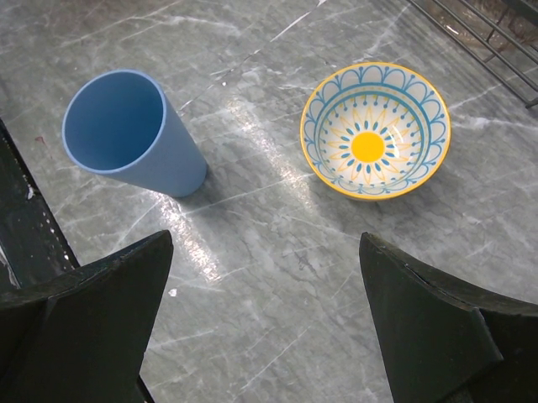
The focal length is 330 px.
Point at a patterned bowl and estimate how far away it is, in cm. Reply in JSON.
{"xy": [376, 121], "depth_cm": 32.1}
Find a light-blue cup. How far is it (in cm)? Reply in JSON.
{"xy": [123, 133], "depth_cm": 31.4}
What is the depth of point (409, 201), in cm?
33.1
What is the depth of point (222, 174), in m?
0.37
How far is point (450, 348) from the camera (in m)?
0.07
